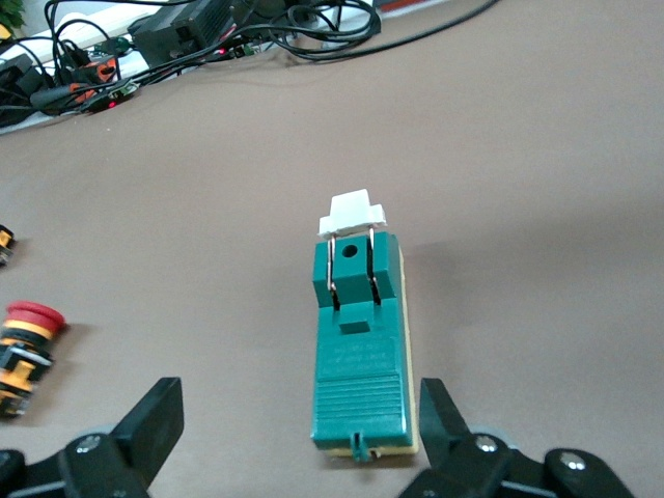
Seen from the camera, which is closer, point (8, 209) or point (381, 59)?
point (381, 59)

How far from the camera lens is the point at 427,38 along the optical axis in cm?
44.5

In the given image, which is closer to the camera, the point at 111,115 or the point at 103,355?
the point at 103,355

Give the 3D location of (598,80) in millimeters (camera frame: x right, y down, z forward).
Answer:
(207, -136, 313)

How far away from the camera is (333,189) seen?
327 millimetres

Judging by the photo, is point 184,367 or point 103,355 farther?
point 103,355

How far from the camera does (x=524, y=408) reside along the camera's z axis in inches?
7.23

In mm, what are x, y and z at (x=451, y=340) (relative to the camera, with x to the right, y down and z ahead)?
(63, 47, 215)

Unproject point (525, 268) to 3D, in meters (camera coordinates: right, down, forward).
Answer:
(0.109, 0.008, 0.229)

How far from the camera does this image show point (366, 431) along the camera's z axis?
17.0cm

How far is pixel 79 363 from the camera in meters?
0.29

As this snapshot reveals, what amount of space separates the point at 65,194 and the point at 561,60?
53.8 cm

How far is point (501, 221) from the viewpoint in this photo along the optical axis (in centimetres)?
25.5

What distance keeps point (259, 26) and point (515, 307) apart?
447 mm

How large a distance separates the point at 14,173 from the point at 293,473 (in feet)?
1.99

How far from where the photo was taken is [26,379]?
27.7cm

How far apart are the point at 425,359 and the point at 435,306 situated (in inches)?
1.29

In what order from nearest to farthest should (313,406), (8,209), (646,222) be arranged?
(313,406)
(646,222)
(8,209)

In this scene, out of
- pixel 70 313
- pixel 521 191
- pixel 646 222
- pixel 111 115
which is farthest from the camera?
pixel 111 115

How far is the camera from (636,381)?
177 millimetres

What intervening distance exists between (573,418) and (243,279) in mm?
215

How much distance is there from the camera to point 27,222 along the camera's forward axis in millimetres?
452

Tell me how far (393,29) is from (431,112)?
0.650 feet
